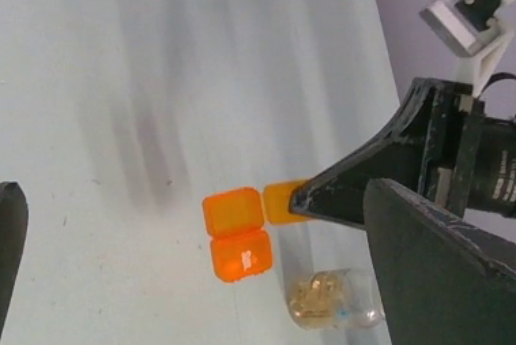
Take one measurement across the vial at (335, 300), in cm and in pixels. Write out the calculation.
Physical size ≈ 4.9 cm
Edges: (334, 271), (336, 328)
Size in pixels = √((336 − 334)² + (328 − 271)²) = 57 px
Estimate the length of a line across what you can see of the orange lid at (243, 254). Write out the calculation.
Physical size ≈ 4.1 cm
Edges: (212, 262), (272, 248)
Size in pixels = √((272 − 212)² + (262 − 248)²) = 62 px
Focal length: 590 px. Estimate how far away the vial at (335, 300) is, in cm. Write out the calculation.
Depth = focal length × physical size / size in pixels = 590 × 4.9 / 57 = 50.7 cm
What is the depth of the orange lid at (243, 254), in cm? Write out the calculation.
Depth = focal length × physical size / size in pixels = 590 × 4.1 / 62 = 39.0 cm
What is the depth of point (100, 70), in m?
0.425
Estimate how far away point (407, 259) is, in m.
0.119
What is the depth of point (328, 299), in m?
0.508
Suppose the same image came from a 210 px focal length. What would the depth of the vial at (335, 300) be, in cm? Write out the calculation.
Depth = focal length × physical size / size in pixels = 210 × 4.9 / 57 = 18.1 cm
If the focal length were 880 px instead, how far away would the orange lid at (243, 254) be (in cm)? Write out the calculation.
Depth = focal length × physical size / size in pixels = 880 × 4.1 / 62 = 58.2 cm
